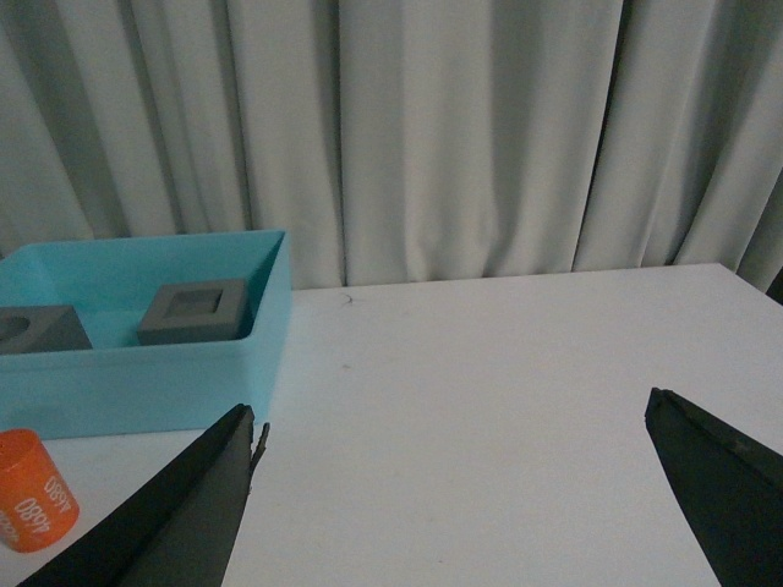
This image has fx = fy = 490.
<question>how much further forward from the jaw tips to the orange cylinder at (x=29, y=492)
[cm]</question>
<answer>around 14.4 cm</answer>
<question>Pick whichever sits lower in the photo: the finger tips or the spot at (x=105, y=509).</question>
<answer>the spot at (x=105, y=509)</answer>
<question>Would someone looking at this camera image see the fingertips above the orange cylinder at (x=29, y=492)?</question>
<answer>yes</answer>
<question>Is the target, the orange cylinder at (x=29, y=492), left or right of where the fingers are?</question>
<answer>left</answer>
